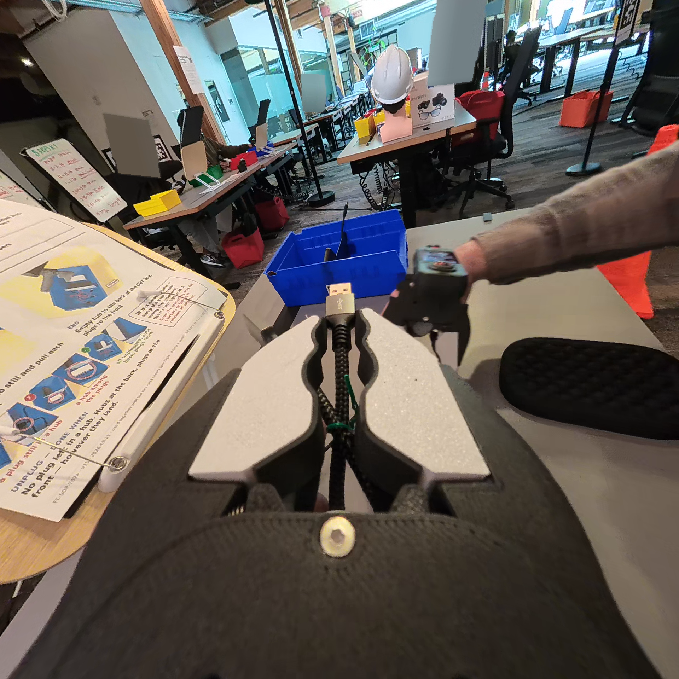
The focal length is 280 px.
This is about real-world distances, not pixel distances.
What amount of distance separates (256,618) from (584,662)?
4.4 cm

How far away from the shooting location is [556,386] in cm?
34.2

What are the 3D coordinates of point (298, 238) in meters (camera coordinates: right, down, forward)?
(-0.108, -0.267, 0.756)

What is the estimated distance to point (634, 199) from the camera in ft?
0.996

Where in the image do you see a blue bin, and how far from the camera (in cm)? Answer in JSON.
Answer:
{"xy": [294, 257], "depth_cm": 74.6}

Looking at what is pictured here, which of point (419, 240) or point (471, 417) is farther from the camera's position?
point (419, 240)

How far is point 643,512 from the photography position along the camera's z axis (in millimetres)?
256

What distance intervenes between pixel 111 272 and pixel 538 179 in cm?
338.1

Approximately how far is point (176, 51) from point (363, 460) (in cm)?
503.6

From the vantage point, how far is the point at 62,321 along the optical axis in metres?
0.281

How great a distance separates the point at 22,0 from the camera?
436.7 centimetres

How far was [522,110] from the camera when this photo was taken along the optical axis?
14.979 ft

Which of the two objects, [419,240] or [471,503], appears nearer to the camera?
[471,503]

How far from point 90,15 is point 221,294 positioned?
7.688 m

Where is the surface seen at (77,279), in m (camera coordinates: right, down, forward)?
(-0.289, -0.066, 0.314)

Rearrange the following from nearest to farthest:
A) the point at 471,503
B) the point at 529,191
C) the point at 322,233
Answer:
the point at 471,503
the point at 322,233
the point at 529,191

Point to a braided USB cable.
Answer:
(338, 352)

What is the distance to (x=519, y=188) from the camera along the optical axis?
2580mm

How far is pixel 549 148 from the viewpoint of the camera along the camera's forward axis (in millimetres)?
3104
